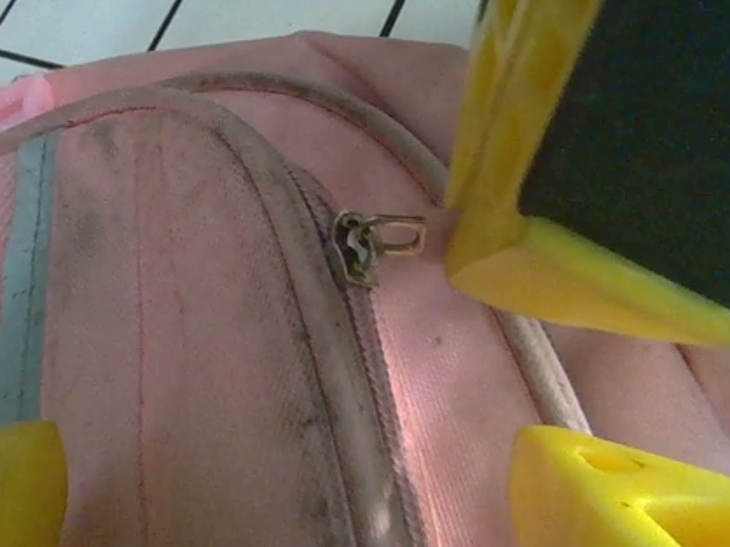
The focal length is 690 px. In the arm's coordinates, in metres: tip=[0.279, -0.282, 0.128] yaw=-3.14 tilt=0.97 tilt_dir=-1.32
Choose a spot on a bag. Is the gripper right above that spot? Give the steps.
Bag: at (158, 364)
Going straight down, the gripper lands at: (423, 510)
Error right in the picture ≈ -0.023 m
Error up in the picture ≈ 0.016 m
Picture right, in the arm's axes = (cos(yaw), sin(yaw)) = (cos(-3.14), sin(-3.14)) = (-1.000, -0.002)
Picture up, in the arm's axes = (-sin(yaw), cos(yaw)) = (0.002, -1.000)
Move = error right × picture right + error up × picture up = -0.023 × (-1.000, -0.002) + 0.016 × (0.002, -1.000) = (0.023, -0.016) m
New position = tip + move = (0.279, -0.282) + (0.023, -0.016) = (0.302, -0.298) m
Distance to move = √(0.023² + (-0.016)²) = 0.028 m
Lined up (within 0.02 m)? 0.028 ≥ 0.02, so no
